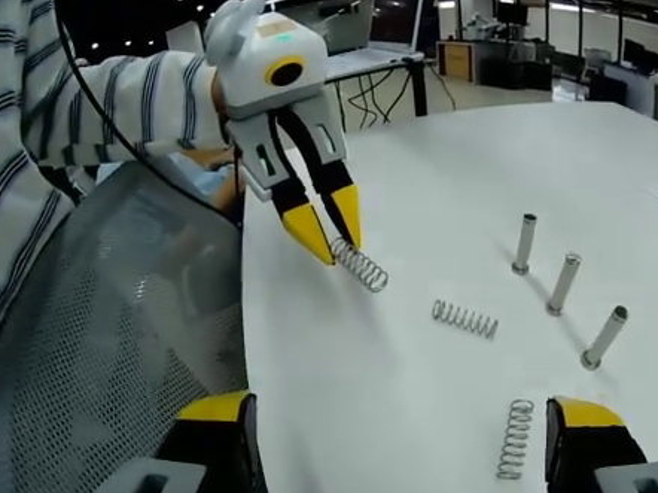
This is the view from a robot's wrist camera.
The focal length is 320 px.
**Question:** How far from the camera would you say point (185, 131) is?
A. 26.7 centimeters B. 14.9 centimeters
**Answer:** A. 26.7 centimeters

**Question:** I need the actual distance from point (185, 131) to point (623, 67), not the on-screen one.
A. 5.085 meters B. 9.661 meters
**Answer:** A. 5.085 meters

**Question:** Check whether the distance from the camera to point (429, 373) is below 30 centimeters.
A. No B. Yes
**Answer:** B. Yes

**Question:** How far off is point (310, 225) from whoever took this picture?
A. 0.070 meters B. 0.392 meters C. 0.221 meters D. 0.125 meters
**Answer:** C. 0.221 meters

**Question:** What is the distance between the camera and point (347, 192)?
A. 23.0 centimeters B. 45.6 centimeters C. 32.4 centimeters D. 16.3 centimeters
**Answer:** A. 23.0 centimeters

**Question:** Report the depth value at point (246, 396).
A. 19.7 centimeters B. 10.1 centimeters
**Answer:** B. 10.1 centimeters

